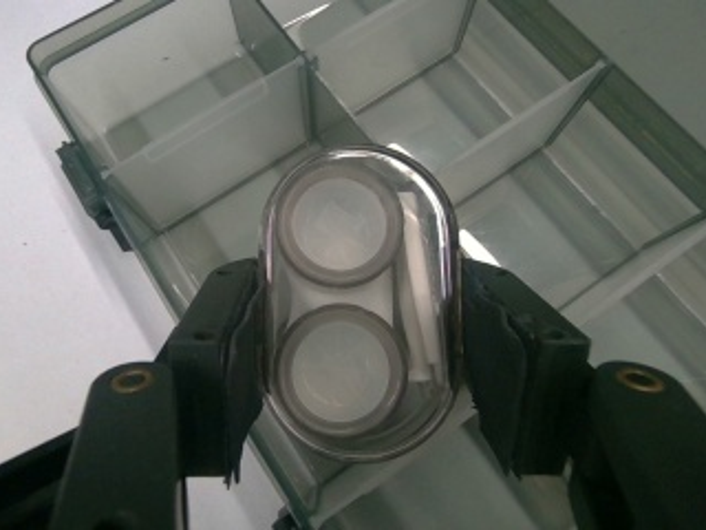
When you look at this picture and think about how far things are from the camera, which would you say is nearer, the point at <20, 107> or the point at <234, 403>?
Answer: the point at <234, 403>
Which sits in front relative to the camera, the point at <98, 168> or the point at <369, 263>?
Answer: the point at <369, 263>
What depth does the camera see the point at <137, 350> at? Round it.
Answer: 0.15 m
Please report the distance between the lens and the point at <312, 354>. Round it.
Answer: 0.08 m
